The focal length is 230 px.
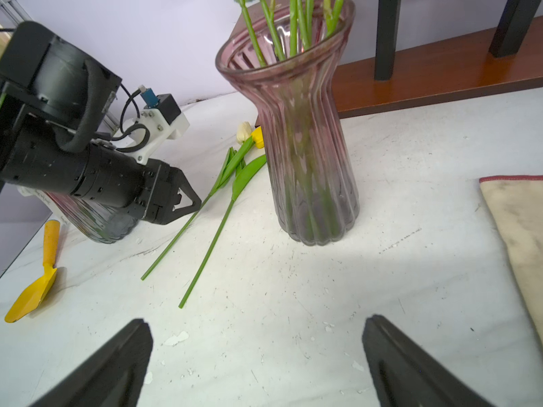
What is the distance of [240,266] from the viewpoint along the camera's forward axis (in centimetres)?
30.8

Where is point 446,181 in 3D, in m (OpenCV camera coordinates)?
(0.213, -0.025, 0.297)

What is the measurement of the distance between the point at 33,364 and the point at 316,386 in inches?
15.88

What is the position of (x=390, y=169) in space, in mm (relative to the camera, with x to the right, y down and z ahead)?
(164, -45, 329)

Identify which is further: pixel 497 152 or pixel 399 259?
pixel 497 152

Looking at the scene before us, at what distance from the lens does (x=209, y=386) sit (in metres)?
0.239

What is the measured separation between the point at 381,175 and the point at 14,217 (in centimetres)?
84.1

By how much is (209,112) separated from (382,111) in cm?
40.4

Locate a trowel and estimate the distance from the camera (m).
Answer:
(33, 292), 0.383 m

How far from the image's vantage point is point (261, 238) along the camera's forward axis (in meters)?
0.324

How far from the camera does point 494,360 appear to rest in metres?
0.199

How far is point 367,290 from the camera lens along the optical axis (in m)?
0.252

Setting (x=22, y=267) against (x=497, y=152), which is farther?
(x=22, y=267)

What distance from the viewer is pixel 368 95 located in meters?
0.411

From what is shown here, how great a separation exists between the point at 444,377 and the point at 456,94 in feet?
1.382

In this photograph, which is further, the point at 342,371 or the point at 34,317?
the point at 34,317

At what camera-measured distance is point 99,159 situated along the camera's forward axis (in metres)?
0.214

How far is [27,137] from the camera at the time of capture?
0.542 feet
